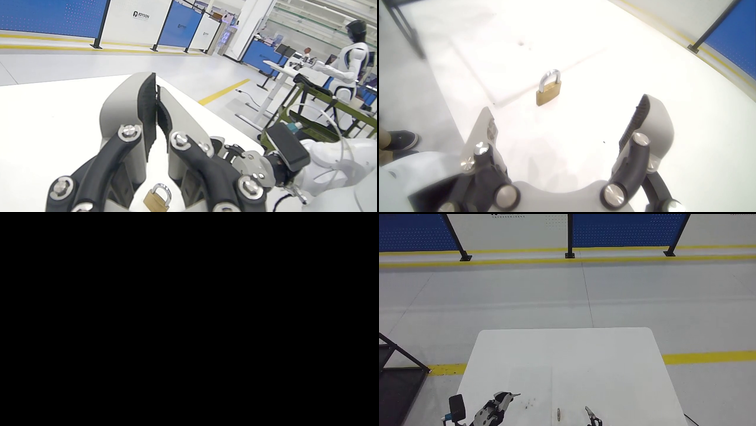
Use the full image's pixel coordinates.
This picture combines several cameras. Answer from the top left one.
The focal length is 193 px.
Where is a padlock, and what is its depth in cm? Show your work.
Pixel: (157, 200)
Endpoints: (150, 189), (168, 209)
Apparent span = sqrt((168 - 150)^2 + (209 - 189)^2) = 27 px
Real span ≈ 4.4 cm
Distance = focal length * real span / apparent span = 193 * 4.4 / 27 = 31.5 cm
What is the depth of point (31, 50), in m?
1.916
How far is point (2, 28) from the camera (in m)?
1.808
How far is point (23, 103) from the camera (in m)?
0.445
